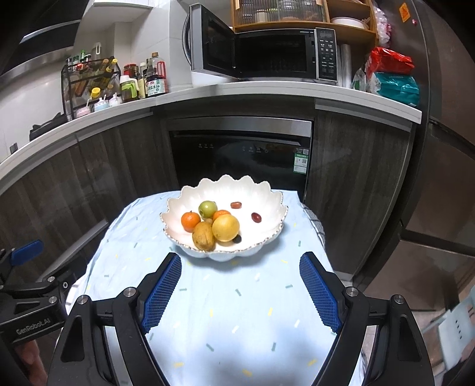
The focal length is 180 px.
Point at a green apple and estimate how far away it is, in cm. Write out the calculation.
Pixel: (207, 208)
Endpoints: (198, 212), (217, 207)
Apparent size = sqrt((217 - 198)^2 + (212 - 207)^2) = 20 px
Physical size: about 4.6 cm
Depth = focal length * physical size / apparent size = 180 * 4.6 / 20 = 41.4 cm
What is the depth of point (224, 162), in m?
0.686
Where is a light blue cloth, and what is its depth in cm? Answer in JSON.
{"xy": [237, 297], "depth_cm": 28.8}
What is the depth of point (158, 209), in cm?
51.4
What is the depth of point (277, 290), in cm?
29.2
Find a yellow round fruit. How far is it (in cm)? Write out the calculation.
Pixel: (226, 227)
Endpoints: (215, 237), (236, 218)
Apparent size = sqrt((236 - 215)^2 + (237 - 218)^2) = 28 px
Physical size: about 5.7 cm
Depth = focal length * physical size / apparent size = 180 * 5.7 / 28 = 36.6 cm
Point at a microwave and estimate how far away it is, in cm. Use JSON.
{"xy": [267, 53], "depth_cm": 57.4}
